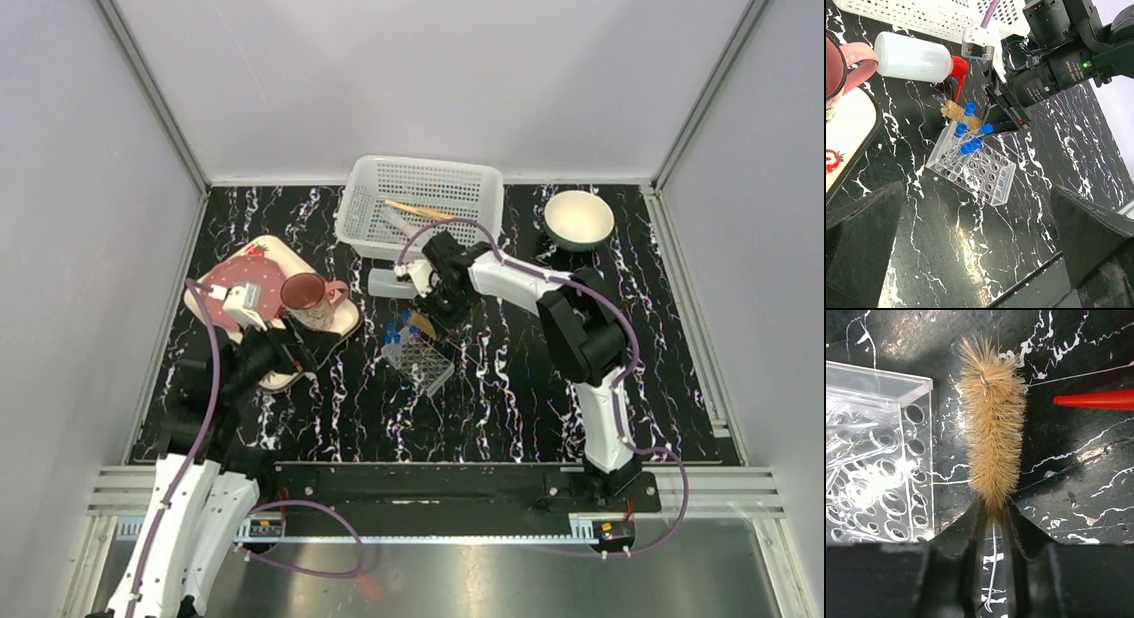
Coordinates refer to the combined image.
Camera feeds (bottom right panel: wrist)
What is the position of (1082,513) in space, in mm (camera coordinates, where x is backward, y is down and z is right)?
(-140, 29, 59)

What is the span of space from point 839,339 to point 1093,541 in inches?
6.94

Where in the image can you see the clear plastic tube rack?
(872,470)

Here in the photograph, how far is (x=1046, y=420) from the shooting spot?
119 millimetres

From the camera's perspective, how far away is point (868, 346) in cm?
12.5

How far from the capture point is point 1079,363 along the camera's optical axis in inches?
4.06

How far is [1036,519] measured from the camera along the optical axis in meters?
0.152

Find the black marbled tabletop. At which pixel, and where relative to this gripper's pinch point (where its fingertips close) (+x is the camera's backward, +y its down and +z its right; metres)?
(1096,502), offset (0.014, 0.000, 0.057)

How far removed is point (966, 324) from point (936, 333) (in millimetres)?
14

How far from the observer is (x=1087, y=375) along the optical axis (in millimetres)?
105

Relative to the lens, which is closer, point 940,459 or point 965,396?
point 965,396

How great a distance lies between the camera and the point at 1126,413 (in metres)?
0.108

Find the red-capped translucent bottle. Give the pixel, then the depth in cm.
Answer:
(1122,400), 9.1 cm

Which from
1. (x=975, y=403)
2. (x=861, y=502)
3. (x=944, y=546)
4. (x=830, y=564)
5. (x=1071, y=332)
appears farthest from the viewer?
(x=861, y=502)

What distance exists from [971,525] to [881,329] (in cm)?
9.8

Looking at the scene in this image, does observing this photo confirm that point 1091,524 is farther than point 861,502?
No

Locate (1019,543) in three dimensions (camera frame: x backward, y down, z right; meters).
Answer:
(-0.077, 0.025, 0.012)

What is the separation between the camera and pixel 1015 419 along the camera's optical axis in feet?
0.389

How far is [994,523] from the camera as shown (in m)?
0.148
